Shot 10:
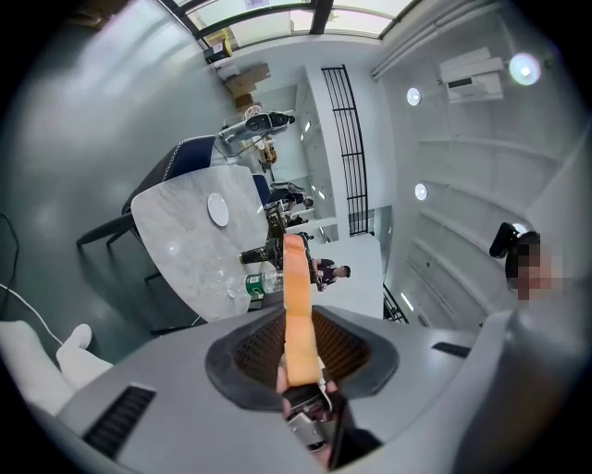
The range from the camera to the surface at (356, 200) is 14.8 feet.
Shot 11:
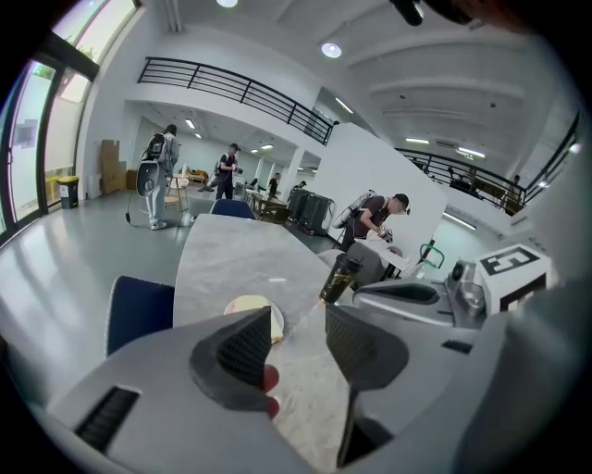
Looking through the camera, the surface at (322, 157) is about 13.5 feet away.
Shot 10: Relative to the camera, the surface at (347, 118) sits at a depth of 10.7 feet.
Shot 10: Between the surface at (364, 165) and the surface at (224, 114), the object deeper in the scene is the surface at (364, 165).
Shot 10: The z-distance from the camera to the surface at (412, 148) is 11.4 feet.
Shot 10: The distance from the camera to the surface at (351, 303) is 10.7 feet.
